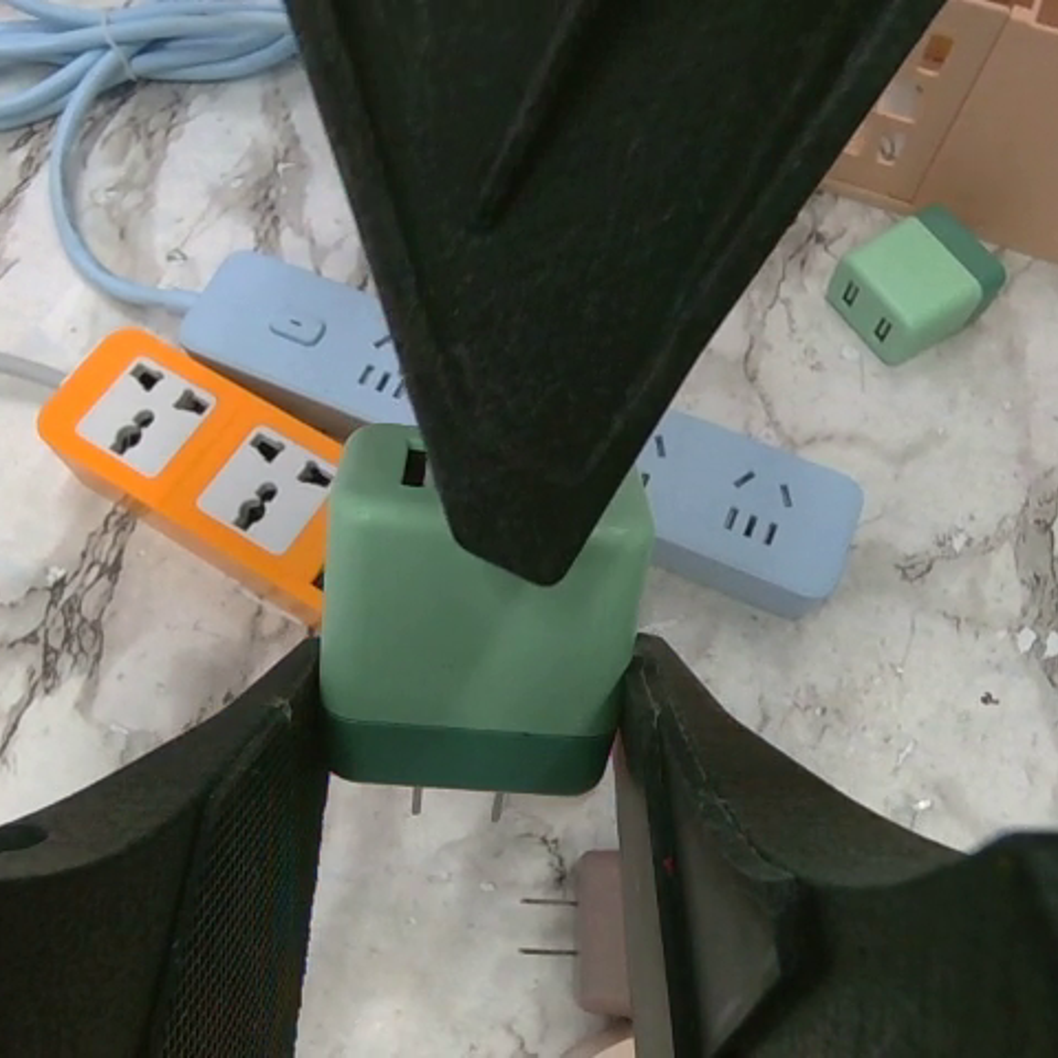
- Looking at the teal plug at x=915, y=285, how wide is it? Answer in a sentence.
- I'd estimate 2.0 in.
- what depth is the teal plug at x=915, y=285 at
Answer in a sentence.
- It's roughly 13.1 in from the lens.
